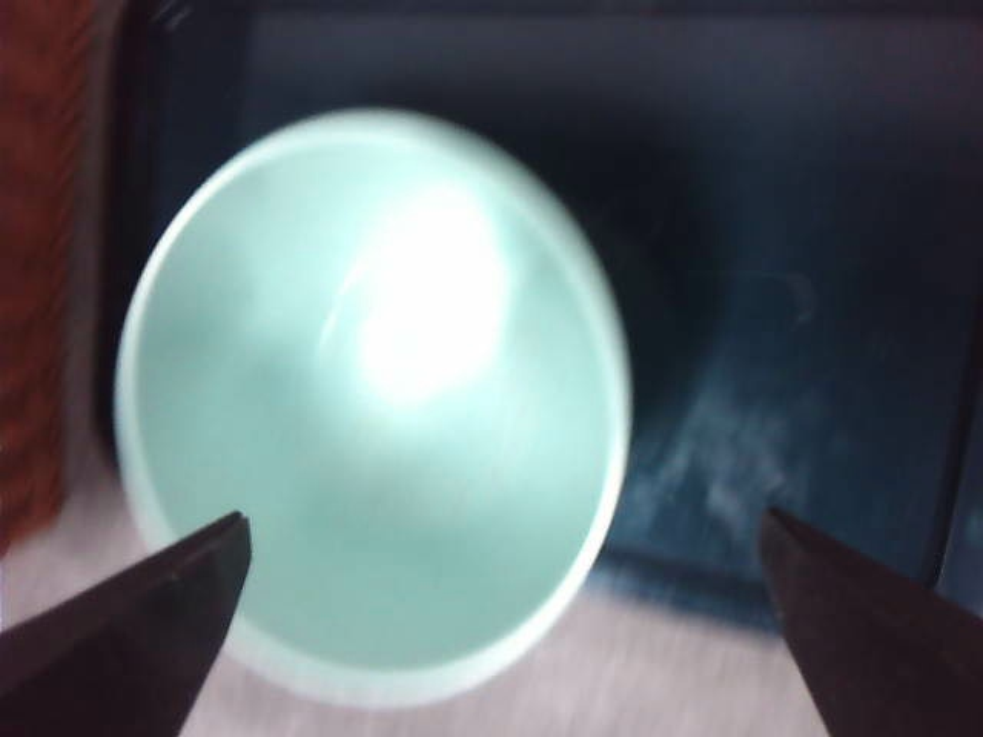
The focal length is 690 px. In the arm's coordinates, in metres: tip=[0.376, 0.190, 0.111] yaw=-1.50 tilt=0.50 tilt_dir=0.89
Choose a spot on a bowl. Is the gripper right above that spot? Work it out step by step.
Bowl: pixel (374, 361)
Going straight down, the gripper lands at: (603, 467)
Offset right in the image ≈ -0.068 m
Offset up in the image ≈ 0.028 m
Image right, in the arm's axes = (cos(yaw), sin(yaw)) = (cos(-1.50), sin(-1.50)) = (0.071, -0.997)
Image up, in the arm's axes = (-sin(yaw), cos(yaw)) = (0.997, 0.071)
Move = offset right × image right + offset up × image up = -0.068 × (0.071, -0.997) + 0.028 × (0.997, 0.071) = (0.023, 0.070) m
Goal = tip + move = (0.376, 0.190) + (0.023, 0.070) = (0.399, 0.260) m
Length of the move = √(0.023² + 0.070²) = 0.074 m
Lined up (within 0.02 m)? 0.074 ≥ 0.02, so no
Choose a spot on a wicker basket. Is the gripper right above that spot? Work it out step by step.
Wicker basket: pixel (42, 31)
Going straight down, the gripper lands at: (603, 467)
Offset right in the image ≈ -0.163 m
Offset up in the image ≈ 0.124 m
Image right, in the arm's axes = (cos(yaw), sin(yaw)) = (cos(-1.50), sin(-1.50)) = (0.071, -0.997)
Image up, in the arm's axes = (-sin(yaw), cos(yaw)) = (0.997, 0.071)
Move = offset right × image right + offset up × image up = -0.163 × (0.071, -0.997) + 0.124 × (0.997, 0.071) = (0.112, 0.171) m
Goal = tip + move = (0.376, 0.190) + (0.112, 0.171) = (0.488, 0.361) m
Length of the move = √(0.112² + 0.171²) = 0.204 m
Lined up (within 0.02 m)? 0.204 ≥ 0.02, so no
